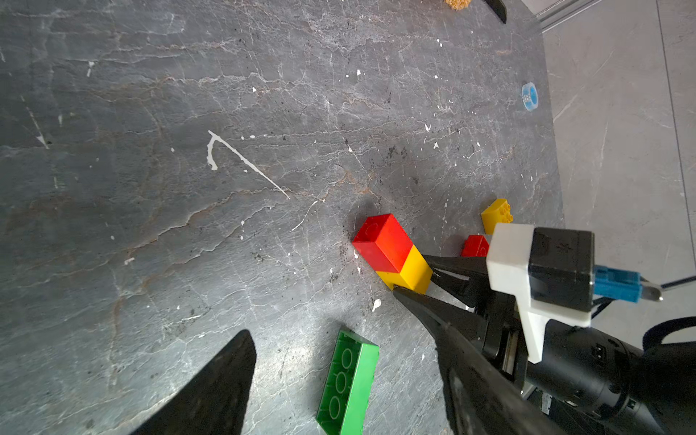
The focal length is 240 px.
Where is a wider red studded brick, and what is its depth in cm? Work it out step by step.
Position in the image: (382, 243)
Endpoints: (365, 221), (403, 265)
Size in pixels = √((403 - 365)² + (265 - 221)²) = 58 px
Actual size ≈ 4.9 cm
Depth = focal length · actual size / size in pixels = 240 · 4.9 / 58 = 20.3 cm
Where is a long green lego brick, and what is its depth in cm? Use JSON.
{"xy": [356, 354], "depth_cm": 18.5}
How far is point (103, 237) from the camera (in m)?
0.131
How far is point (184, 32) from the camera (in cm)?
16.1
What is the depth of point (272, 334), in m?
0.176
